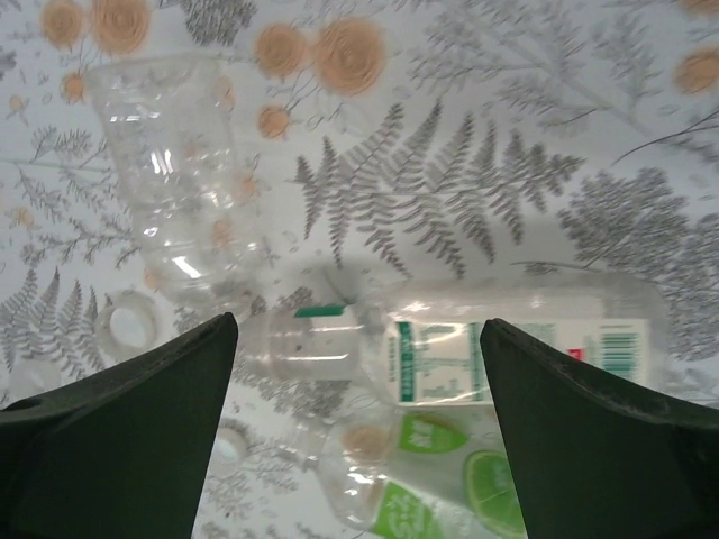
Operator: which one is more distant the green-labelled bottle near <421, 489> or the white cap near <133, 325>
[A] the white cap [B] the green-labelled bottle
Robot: A
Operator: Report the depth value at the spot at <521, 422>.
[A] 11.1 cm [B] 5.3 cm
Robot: A
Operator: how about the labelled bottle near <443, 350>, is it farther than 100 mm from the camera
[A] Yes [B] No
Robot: A
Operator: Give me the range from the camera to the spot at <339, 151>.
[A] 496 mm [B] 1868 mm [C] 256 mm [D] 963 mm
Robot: C
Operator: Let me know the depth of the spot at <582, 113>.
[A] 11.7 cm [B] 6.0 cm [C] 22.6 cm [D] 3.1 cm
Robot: C
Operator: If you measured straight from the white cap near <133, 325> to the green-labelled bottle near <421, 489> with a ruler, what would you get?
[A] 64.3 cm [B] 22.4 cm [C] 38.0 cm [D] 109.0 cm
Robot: B
